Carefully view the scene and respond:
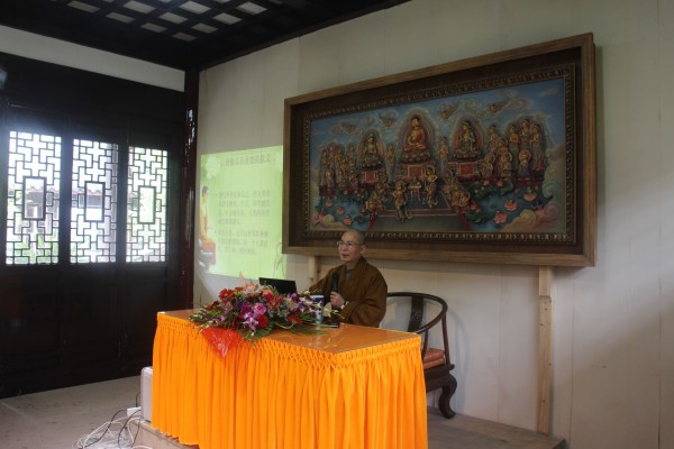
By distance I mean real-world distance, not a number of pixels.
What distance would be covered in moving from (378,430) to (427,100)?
7.75ft

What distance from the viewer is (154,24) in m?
5.04

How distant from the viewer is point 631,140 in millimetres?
3016

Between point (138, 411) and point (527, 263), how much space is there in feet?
9.25

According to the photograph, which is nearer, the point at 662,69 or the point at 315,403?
the point at 315,403

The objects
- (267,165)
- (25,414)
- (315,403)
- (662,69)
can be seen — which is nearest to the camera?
(315,403)

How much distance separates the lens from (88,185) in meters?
5.08

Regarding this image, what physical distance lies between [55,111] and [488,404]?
173 inches

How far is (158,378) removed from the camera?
3.31 meters

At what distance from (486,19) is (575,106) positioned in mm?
938

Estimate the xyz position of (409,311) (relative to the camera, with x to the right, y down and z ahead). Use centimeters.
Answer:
(54, 65, 404)

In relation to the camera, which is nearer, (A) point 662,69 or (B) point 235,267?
(A) point 662,69

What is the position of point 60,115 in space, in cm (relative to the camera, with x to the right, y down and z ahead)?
(-253, -100, 492)

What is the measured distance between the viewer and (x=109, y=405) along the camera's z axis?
172 inches

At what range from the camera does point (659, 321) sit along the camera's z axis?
9.48ft

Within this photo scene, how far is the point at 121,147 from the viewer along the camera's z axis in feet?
17.5

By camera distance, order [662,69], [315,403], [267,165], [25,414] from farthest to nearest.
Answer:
[267,165]
[25,414]
[662,69]
[315,403]

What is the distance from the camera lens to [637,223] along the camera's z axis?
117 inches

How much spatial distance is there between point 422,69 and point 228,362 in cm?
238

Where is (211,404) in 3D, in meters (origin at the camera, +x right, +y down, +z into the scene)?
(-0.67, 0.96, 2.87)

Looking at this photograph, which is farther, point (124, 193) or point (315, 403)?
point (124, 193)

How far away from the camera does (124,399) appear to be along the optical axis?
457cm

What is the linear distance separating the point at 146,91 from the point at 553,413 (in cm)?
472
